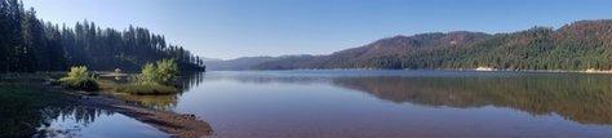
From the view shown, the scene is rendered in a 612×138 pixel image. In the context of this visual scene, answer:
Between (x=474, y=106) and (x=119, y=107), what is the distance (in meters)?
36.0

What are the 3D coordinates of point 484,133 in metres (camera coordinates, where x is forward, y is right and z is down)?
(43.66, 12.01, 4.33)

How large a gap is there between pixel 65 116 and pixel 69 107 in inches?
313

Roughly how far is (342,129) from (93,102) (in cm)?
2852

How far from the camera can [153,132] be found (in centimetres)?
3955

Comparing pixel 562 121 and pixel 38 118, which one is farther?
pixel 562 121

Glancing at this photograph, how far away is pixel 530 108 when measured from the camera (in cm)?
6416

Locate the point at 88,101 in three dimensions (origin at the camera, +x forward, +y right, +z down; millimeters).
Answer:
(63644, -21559, 3196)

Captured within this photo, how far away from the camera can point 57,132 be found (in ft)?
120

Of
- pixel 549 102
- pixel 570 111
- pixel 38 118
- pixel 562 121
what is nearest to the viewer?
pixel 38 118

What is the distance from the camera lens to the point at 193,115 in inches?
2081

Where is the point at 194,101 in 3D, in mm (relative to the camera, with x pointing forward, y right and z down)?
(75803, -13147, 3794)

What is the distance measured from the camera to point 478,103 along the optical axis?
72.0 metres

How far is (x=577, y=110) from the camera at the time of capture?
62354 mm

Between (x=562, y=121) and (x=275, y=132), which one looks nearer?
(x=275, y=132)

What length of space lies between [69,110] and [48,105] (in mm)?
1788

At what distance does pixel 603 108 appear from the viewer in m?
63.6

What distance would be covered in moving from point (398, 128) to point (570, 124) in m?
13.7

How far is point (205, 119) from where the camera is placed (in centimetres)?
5217

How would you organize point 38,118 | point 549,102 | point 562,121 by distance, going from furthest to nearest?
point 549,102 → point 562,121 → point 38,118

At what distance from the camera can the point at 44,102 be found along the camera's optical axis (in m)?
53.6

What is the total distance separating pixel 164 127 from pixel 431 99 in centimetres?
4344
